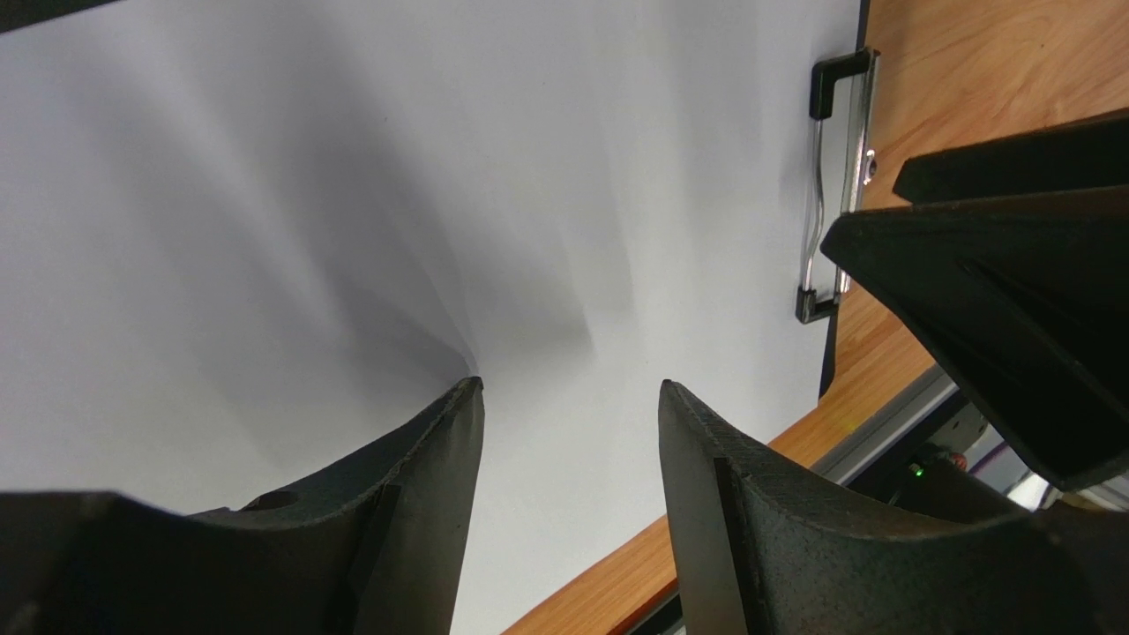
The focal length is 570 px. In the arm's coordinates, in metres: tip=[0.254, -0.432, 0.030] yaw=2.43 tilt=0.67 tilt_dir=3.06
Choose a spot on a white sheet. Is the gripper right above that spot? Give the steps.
White sheet: at (358, 199)
Going straight down, the gripper lands at: (539, 366)
Offset right in the image ≈ -0.041 m
Offset up in the image ≈ 0.055 m
Image right, in the arm's axes = (cos(yaw), sin(yaw)) = (cos(2.43), sin(2.43)) = (-0.757, 0.653)
Image up, in the arm's axes = (-sin(yaw), cos(yaw)) = (-0.653, -0.757)
Move = offset right × image right + offset up × image up = -0.041 × (-0.757, 0.653) + 0.055 × (-0.653, -0.757) = (-0.005, -0.068) m
New position = tip + move = (0.254, -0.432) + (-0.005, -0.068) = (0.249, -0.500) m
Distance to move = √((-0.005)² + (-0.068)²) = 0.068 m
Lined up (within 0.02 m)? 0.068 ≥ 0.02, so no
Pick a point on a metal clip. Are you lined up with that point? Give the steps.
Metal clip: at (852, 64)
Going straight down, the gripper lands at: (539, 366)
Offset right in the image ≈ 0.103 m
Offset up in the image ≈ 0.075 m
Image right, in the arm's axes = (cos(yaw), sin(yaw)) = (cos(2.43), sin(2.43)) = (-0.757, 0.653)
Image up, in the arm's axes = (-sin(yaw), cos(yaw)) = (-0.653, -0.757)
Move = offset right × image right + offset up × image up = 0.103 × (-0.757, 0.653) + 0.075 × (-0.653, -0.757) = (-0.127, 0.010) m
New position = tip + move = (0.254, -0.432) + (-0.127, 0.010) = (0.127, -0.422) m
Distance to move = √((-0.127)² + 0.010²) = 0.127 m
Lined up (within 0.02 m)? 0.127 ≥ 0.02, so no
